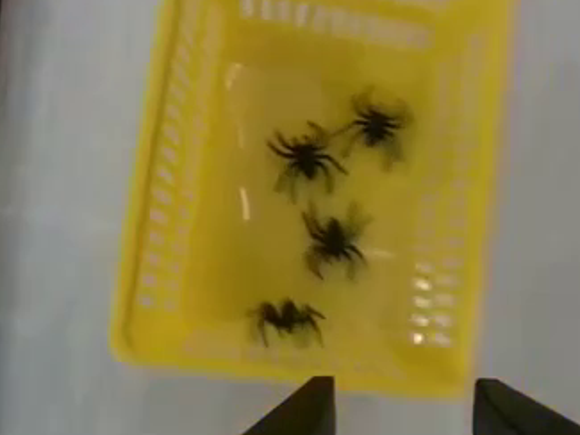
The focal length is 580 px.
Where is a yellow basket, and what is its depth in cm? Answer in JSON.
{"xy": [275, 45], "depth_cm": 23.5}
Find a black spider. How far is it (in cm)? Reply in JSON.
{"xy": [336, 236], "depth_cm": 23.6}
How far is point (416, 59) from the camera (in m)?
0.24
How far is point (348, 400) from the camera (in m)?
0.24
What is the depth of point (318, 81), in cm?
23.8
